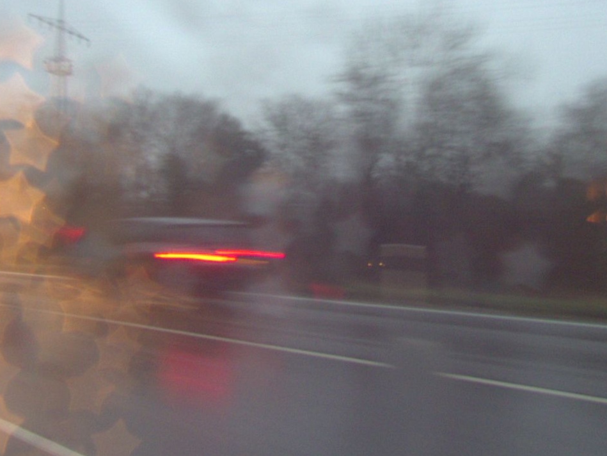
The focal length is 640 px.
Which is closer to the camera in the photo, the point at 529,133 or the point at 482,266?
the point at 482,266

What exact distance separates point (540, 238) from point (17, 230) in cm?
3076

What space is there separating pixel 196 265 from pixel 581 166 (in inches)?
453

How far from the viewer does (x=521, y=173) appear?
69.5 feet

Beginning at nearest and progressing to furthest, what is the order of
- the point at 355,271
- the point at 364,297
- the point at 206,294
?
1. the point at 206,294
2. the point at 364,297
3. the point at 355,271

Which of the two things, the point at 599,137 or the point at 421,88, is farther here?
the point at 421,88

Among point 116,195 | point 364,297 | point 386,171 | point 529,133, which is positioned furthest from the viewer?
point 116,195

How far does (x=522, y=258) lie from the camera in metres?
16.4

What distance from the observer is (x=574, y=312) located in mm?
9951

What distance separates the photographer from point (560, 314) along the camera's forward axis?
925 cm

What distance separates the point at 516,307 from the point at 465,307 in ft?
3.37

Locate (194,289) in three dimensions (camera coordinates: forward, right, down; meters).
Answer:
(9.96, -1.69, 0.93)

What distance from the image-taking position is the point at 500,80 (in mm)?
21446

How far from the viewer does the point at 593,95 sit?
31539mm

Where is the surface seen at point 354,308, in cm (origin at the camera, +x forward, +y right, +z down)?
(990, 80, 120)

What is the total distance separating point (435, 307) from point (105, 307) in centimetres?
572

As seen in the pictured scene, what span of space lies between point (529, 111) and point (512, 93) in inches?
120

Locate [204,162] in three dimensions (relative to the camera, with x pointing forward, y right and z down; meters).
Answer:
(30.95, -4.75, -3.09)

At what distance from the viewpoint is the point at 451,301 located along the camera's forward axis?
11.1 m

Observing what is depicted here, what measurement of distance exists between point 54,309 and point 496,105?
16.1 metres

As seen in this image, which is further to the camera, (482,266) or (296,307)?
(482,266)

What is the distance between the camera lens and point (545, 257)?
1640 centimetres

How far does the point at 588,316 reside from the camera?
9623mm
